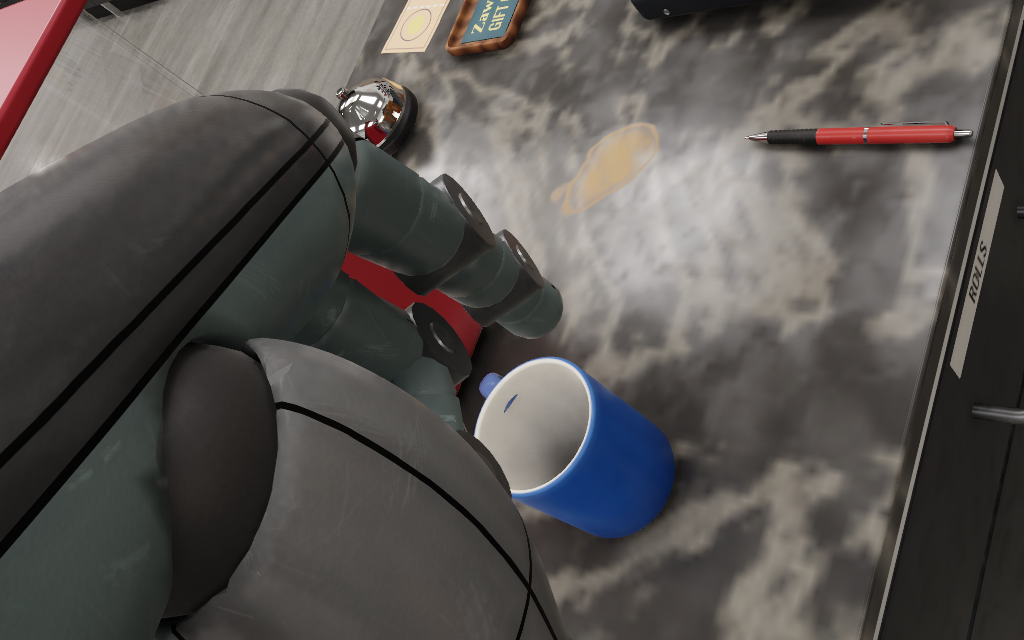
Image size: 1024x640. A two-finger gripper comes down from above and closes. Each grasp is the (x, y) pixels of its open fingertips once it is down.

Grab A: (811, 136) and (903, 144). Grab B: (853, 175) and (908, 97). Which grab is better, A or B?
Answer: B

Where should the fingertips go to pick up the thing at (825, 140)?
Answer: [[847, 161], [861, 118]]

